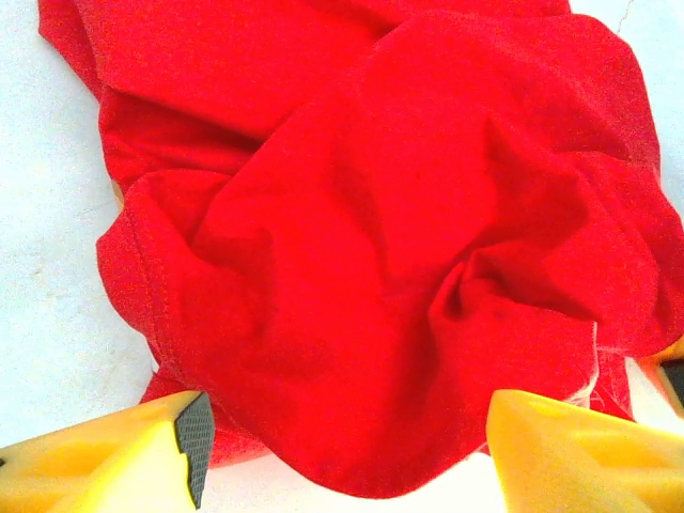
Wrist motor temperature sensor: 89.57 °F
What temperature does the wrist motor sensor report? The wrist motor sensor reports a temperature of 89.57 °F.
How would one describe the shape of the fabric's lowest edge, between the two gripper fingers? Rounded, curving downward
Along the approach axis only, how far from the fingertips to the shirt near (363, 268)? 74 millimetres
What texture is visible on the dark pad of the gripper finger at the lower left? A fine grid-like texture
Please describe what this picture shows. A crumpled piece of red fabric lies on a pale surface, with yellow gripper fingers visible at the lower edges of the view.
